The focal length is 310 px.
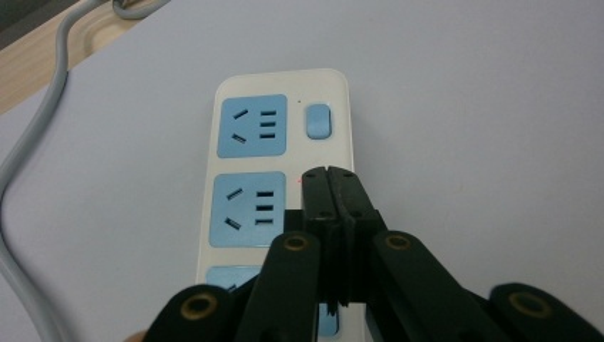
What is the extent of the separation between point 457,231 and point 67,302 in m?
0.209

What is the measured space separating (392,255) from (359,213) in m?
0.016

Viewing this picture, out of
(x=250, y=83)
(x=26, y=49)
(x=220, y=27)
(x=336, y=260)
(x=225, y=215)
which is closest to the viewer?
(x=336, y=260)

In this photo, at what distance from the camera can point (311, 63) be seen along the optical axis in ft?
0.657

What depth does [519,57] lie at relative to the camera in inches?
7.32

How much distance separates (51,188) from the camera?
0.625 feet

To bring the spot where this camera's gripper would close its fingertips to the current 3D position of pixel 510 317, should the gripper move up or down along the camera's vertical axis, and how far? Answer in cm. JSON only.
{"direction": "down", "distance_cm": 1.7}

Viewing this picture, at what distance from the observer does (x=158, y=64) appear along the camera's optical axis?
0.215 m

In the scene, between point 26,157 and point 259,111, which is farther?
point 26,157

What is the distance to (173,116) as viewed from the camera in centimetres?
19.8

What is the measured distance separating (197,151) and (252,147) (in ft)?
0.180

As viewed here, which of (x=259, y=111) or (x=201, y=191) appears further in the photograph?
(x=201, y=191)

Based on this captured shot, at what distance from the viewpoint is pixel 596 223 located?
0.150m

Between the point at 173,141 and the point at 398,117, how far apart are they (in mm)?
137

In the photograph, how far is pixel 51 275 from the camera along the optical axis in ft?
0.561

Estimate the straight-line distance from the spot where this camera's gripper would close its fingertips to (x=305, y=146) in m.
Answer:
0.039

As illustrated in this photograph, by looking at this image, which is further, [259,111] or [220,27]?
[220,27]

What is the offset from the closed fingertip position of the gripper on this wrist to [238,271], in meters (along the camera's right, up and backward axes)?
(-0.036, -0.035, -0.016)

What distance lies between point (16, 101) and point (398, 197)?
299 millimetres

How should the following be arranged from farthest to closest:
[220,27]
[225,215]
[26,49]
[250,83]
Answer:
[26,49]
[220,27]
[250,83]
[225,215]

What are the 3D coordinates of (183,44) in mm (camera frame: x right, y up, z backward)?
(-85, 90, -219)

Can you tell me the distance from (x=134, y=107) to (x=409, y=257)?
0.664ft

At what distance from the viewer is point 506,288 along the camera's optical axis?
0.190 feet

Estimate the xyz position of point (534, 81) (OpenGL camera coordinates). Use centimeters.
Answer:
(13.6, 5.2, -18.0)

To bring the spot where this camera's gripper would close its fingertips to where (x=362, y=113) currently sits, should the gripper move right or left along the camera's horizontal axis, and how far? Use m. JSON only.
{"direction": "right", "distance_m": 0.026}

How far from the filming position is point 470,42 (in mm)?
194

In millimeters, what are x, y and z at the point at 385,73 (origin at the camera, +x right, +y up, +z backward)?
(52, 61, -192)
